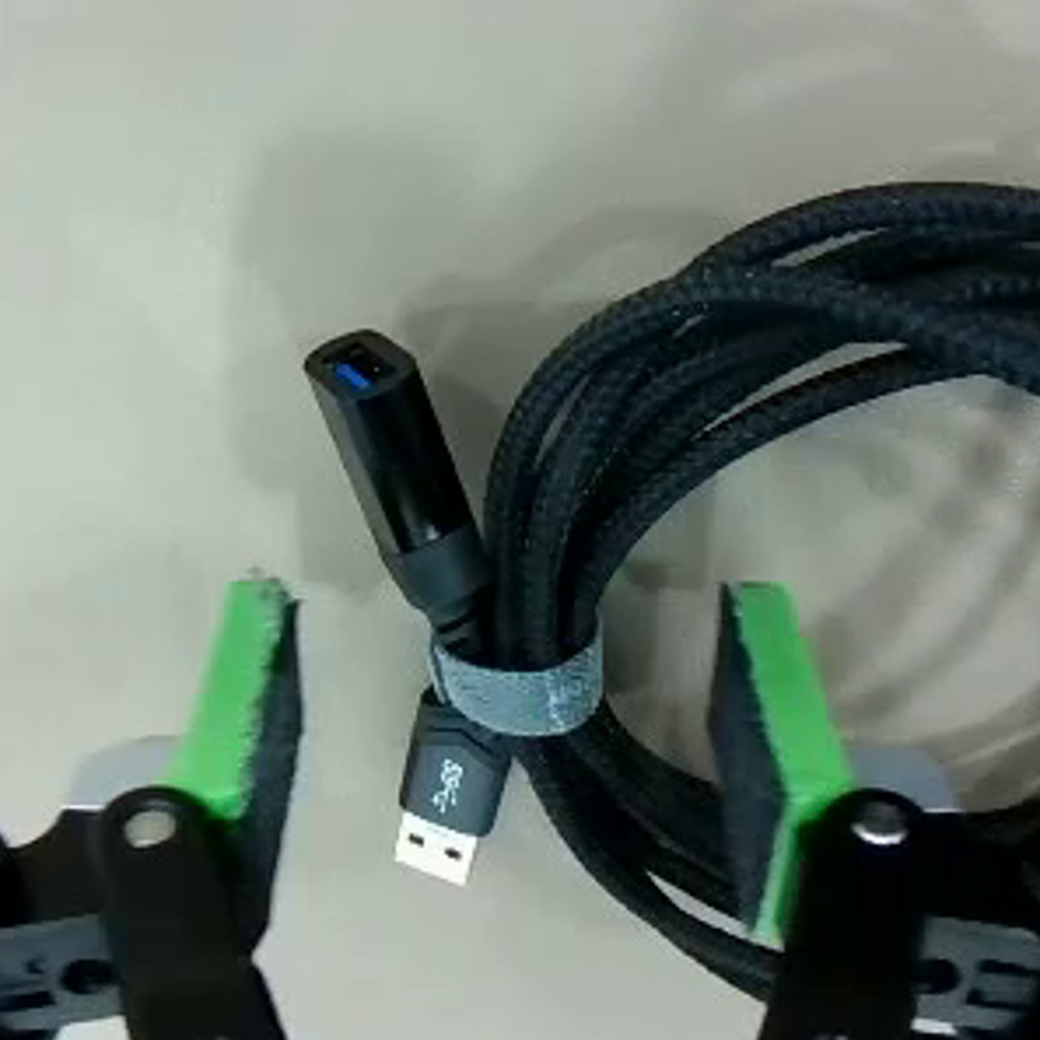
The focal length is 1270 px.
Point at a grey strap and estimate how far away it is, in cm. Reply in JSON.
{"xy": [512, 702], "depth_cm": 15.2}
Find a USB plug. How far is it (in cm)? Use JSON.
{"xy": [456, 765], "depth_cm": 17.1}
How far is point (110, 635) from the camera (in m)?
0.179
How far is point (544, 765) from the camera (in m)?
0.161
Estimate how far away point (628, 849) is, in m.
0.165
